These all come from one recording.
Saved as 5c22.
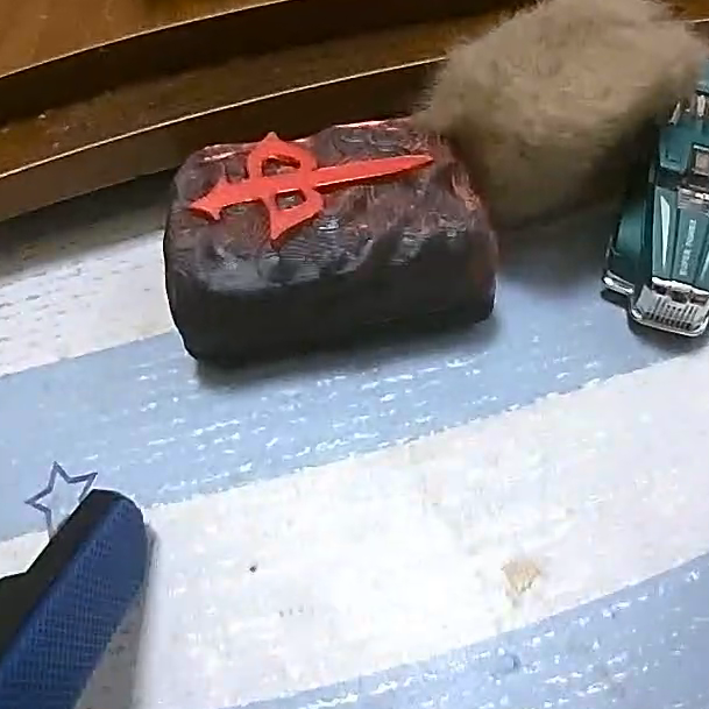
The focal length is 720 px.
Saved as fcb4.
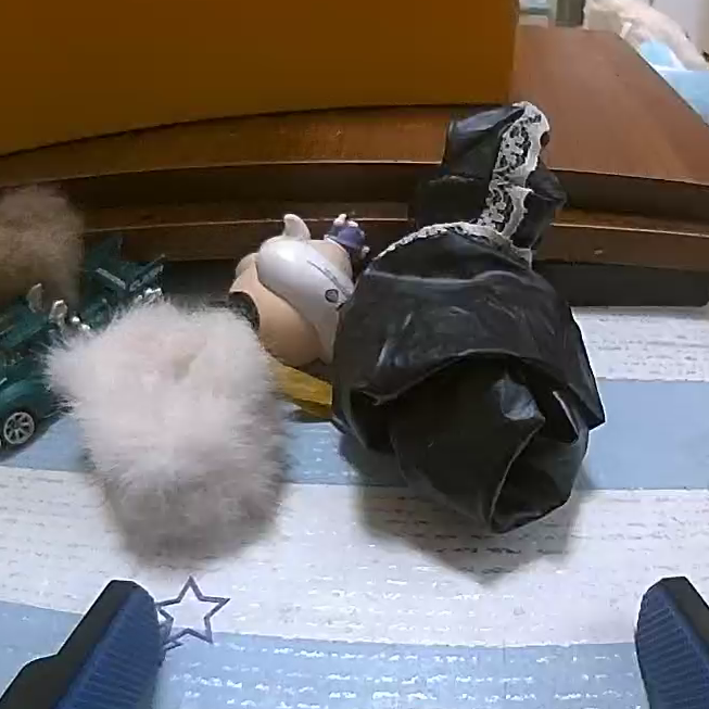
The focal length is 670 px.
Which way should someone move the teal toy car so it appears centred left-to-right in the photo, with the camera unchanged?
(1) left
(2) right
(2) right
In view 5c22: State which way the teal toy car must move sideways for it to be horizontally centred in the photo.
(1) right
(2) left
(2) left
